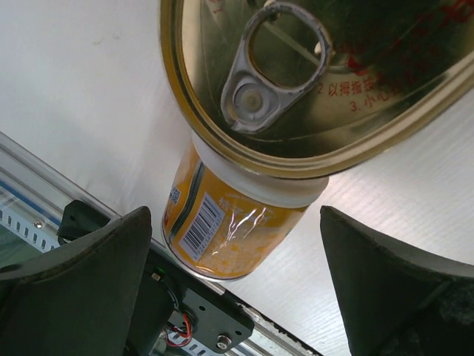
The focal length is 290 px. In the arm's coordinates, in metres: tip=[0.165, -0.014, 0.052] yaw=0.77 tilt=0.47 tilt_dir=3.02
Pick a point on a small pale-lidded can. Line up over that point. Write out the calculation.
Small pale-lidded can: pixel (229, 214)
Going straight down, the gripper lands at: (234, 214)
Gap right in the image ≈ 0.006 m
Gap up in the image ≈ 0.018 m
Image right, in the arm's axes = (cos(yaw), sin(yaw)) = (cos(0.77), sin(0.77)) = (0.718, 0.696)
Image up, in the arm's axes = (-sin(yaw), cos(yaw)) = (-0.696, 0.718)
Move = gap right * image right + gap up * image up = 0.006 * (0.718, 0.696) + 0.018 * (-0.696, 0.718) = (-0.008, 0.017) m
Goal = tip + move = (0.165, -0.014) + (-0.008, 0.017) = (0.157, 0.003) m
Distance to move = sqrt((-0.008)^2 + 0.017^2) = 0.019 m
Lined up to begin with (within 0.02 m)? 0.019 < 0.02, so yes
